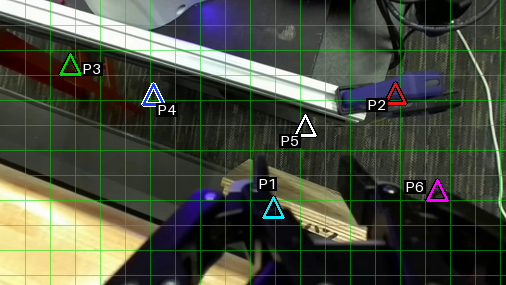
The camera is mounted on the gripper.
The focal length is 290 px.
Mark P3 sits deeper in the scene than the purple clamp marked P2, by 39 inches.
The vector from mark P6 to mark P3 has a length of 63 inches.
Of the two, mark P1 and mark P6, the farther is mark P6.
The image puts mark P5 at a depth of 47 inches.
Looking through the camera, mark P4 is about 48 inches away.
